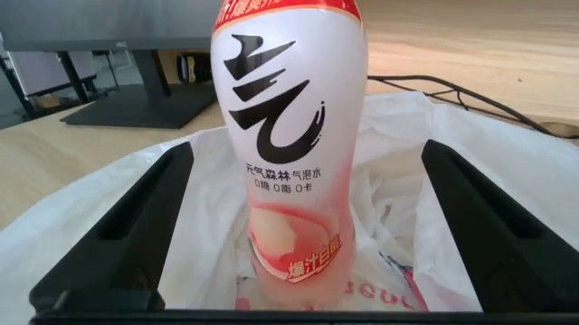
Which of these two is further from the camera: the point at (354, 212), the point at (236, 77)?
the point at (354, 212)
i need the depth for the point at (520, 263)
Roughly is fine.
7 cm
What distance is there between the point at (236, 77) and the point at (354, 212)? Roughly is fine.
17 cm
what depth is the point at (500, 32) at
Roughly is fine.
37 cm
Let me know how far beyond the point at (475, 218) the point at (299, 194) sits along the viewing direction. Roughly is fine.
4 cm
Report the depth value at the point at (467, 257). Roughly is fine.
9 cm
